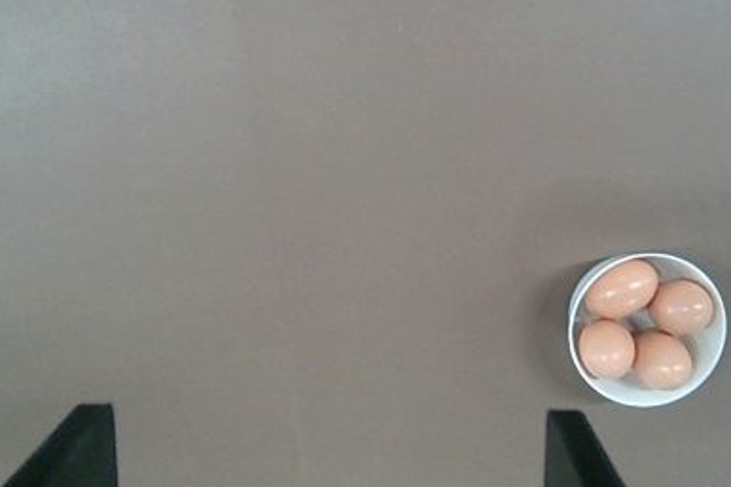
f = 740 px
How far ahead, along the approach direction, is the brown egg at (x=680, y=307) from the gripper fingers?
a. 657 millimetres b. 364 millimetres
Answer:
b
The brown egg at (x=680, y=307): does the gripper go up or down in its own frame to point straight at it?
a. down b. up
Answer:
a
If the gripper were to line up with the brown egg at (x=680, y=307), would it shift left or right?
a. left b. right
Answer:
b
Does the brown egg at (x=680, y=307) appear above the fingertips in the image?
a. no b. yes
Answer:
b
